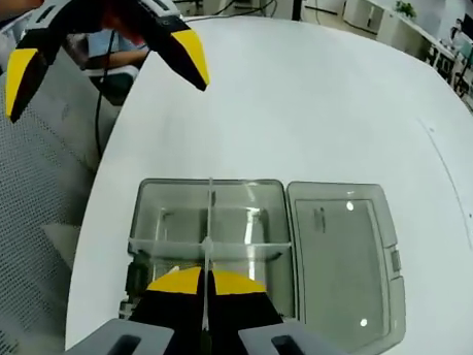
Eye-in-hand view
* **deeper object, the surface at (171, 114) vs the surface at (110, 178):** the surface at (171, 114)
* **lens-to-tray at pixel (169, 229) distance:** 19 cm
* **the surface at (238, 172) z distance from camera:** 23 cm
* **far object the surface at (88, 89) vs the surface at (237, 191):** the surface at (88, 89)
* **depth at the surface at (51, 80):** 17 cm
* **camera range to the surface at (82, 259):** 16 cm
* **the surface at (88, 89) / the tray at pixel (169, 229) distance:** 22 cm
